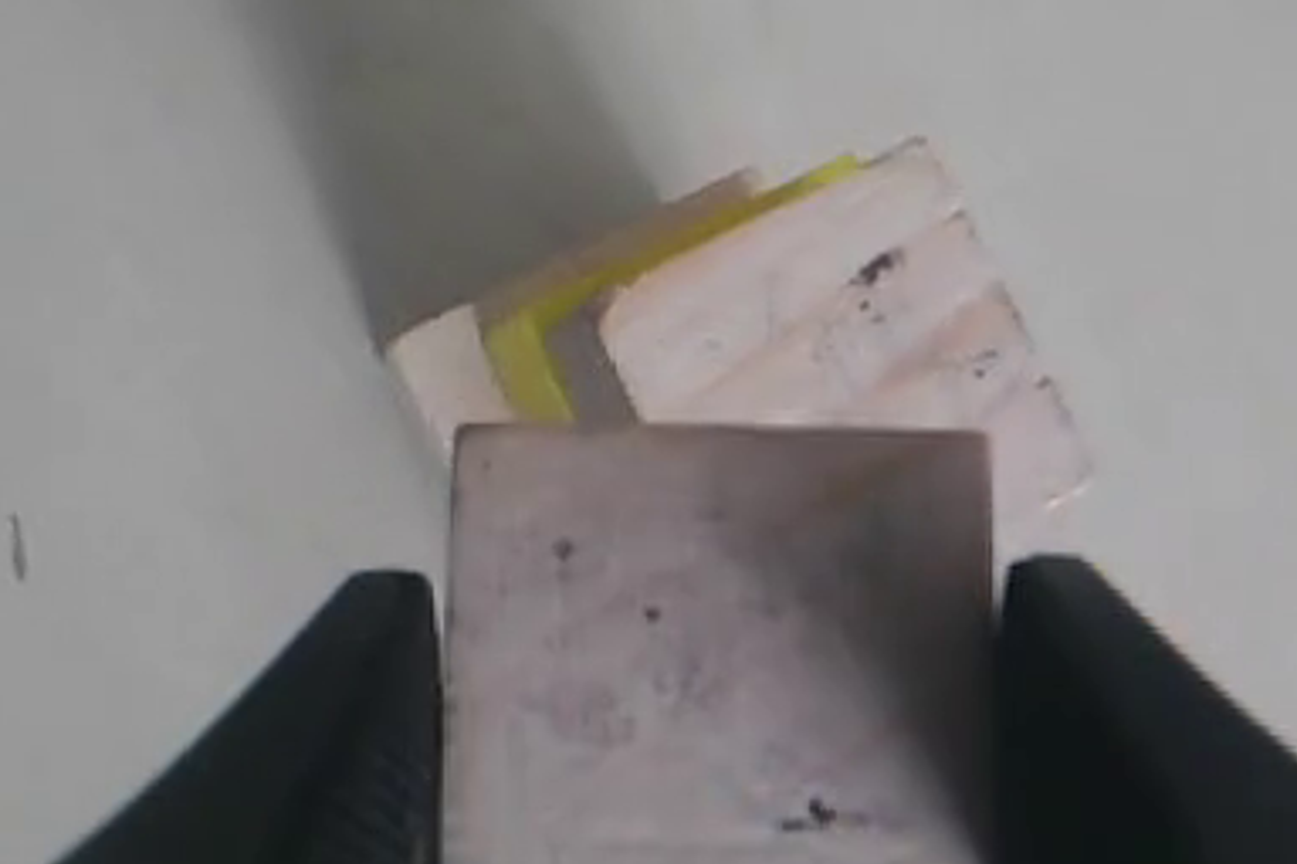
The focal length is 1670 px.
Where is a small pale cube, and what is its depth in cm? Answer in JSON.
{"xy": [719, 631], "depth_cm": 11.0}
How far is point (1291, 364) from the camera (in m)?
0.43
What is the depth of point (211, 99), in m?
0.39
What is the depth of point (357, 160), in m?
0.39
